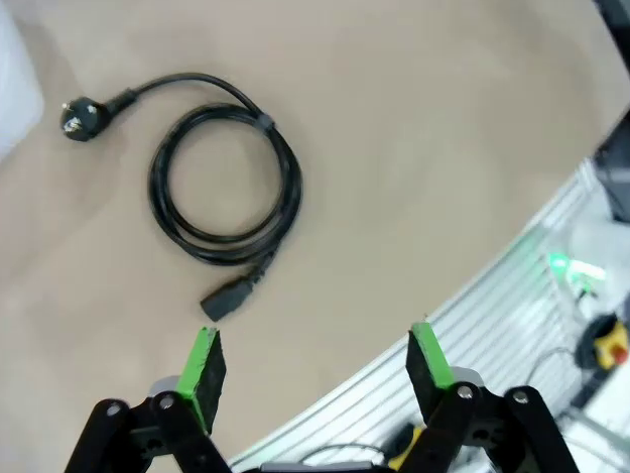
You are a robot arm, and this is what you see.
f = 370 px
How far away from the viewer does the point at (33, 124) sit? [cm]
25.7 cm
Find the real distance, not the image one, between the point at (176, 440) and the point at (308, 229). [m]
0.254 m
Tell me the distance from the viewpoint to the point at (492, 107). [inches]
14.4 in
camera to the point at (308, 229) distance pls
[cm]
32.8 cm
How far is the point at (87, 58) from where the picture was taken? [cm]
26.5 cm
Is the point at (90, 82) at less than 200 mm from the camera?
no
